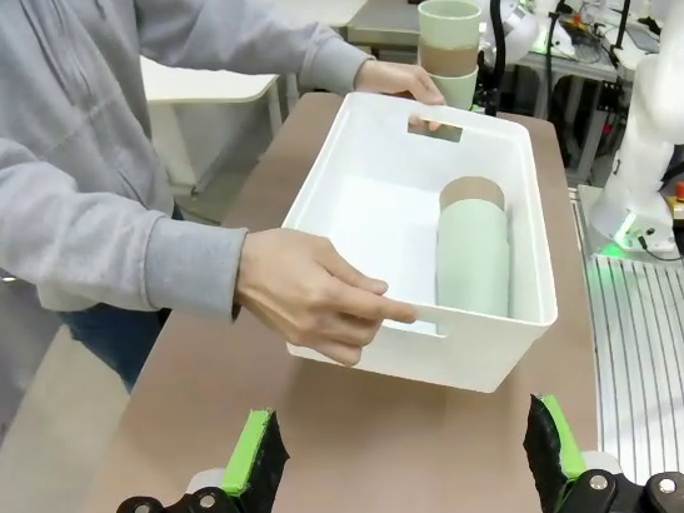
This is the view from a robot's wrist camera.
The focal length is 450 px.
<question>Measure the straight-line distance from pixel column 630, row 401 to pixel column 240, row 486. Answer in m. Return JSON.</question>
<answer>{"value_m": 0.762}</answer>
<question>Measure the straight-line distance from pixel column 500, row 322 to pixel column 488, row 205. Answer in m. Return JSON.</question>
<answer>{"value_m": 0.202}</answer>
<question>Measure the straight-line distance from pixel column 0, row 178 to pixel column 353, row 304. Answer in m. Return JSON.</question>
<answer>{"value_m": 0.323}</answer>
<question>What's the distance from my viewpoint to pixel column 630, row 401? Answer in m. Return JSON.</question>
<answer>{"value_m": 0.630}</answer>
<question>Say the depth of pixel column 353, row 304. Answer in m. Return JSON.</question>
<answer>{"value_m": 0.324}</answer>
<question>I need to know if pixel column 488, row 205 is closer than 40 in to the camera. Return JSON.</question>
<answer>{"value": true}</answer>
